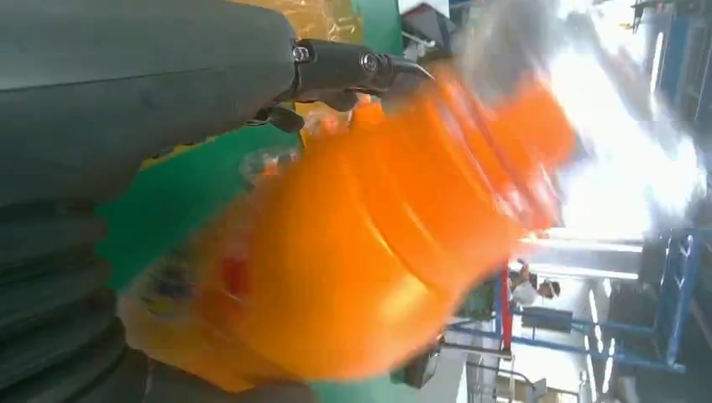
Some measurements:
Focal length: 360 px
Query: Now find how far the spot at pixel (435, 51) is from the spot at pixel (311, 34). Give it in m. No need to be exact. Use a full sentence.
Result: Taking depth into account, the spot at pixel (311, 34) and the spot at pixel (435, 51) are 0.43 meters apart.
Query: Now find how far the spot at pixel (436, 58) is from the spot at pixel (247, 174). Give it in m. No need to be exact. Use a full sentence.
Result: Taking depth into account, the spot at pixel (247, 174) and the spot at pixel (436, 58) are 0.62 meters apart.
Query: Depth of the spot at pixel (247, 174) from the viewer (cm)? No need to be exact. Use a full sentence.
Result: In this image, the depth of the spot at pixel (247, 174) is roughly 37 centimeters.
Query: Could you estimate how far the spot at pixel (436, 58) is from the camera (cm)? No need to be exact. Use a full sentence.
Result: The depth of the spot at pixel (436, 58) is 82 centimeters.
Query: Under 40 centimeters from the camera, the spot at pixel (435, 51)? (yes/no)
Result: No.
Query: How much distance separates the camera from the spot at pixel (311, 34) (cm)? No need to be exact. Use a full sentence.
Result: The distance from the camera to the spot at pixel (311, 34) is 47 centimeters.
